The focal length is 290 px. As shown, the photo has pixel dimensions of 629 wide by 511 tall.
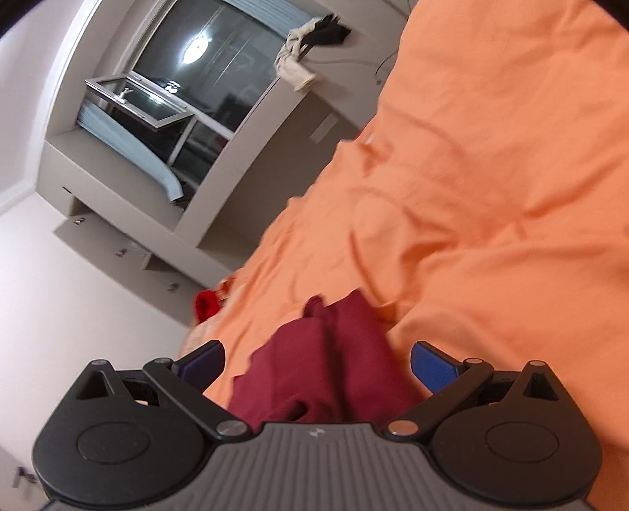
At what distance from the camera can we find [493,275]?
160 mm

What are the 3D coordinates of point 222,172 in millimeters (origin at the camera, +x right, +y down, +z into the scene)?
(-618, -639, 1714)

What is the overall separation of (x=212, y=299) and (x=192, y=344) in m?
0.367

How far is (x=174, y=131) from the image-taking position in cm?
214.6

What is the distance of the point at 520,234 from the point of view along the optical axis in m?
0.171

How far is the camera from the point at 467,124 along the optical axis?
0.727 ft

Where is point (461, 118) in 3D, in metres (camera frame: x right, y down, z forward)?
(0.138, -0.149, 0.227)

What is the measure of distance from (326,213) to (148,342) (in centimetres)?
196.9

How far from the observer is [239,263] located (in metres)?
2.256

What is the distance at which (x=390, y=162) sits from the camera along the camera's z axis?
0.315 meters

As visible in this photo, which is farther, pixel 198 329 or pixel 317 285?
pixel 198 329

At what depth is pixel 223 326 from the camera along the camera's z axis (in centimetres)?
69.2

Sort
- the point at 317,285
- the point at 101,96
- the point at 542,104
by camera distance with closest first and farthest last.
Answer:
the point at 542,104 → the point at 317,285 → the point at 101,96

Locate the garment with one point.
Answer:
(326, 362)

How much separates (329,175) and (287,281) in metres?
0.248

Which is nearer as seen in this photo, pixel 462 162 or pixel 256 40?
pixel 462 162

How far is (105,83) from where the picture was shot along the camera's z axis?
144.6cm

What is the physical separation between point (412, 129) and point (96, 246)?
2.570 metres
